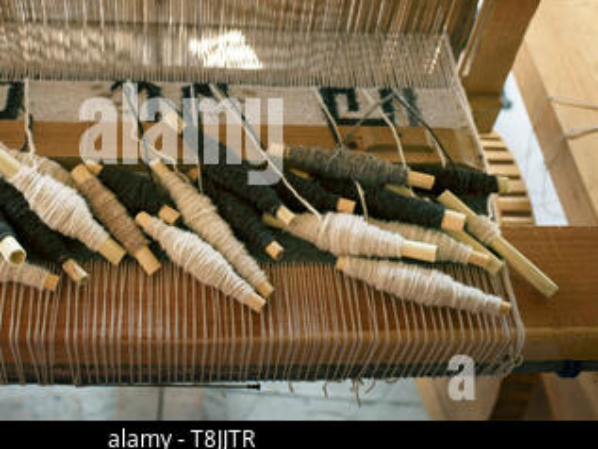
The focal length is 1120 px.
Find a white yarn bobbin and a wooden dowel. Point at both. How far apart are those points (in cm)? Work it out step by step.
White yarn bobbin: at (421, 285), depth ≈ 94.6 cm
Wooden dowel: at (506, 249), depth ≈ 97.8 cm
Difference in the image plane ≈ 8.6 cm
Depth difference = 97.8 − 94.6 = 3.2 cm
Distance = √(difference in the image plane² + depth difference²) = √(8.6² + 3.2²) = 9.2 cm
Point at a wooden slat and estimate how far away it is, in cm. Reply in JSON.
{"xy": [70, 142], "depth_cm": 106.1}
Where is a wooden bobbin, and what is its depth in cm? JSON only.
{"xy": [14, 168], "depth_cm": 97.6}
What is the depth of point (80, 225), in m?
0.957
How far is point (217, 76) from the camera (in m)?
1.131
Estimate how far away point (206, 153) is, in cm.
103.5
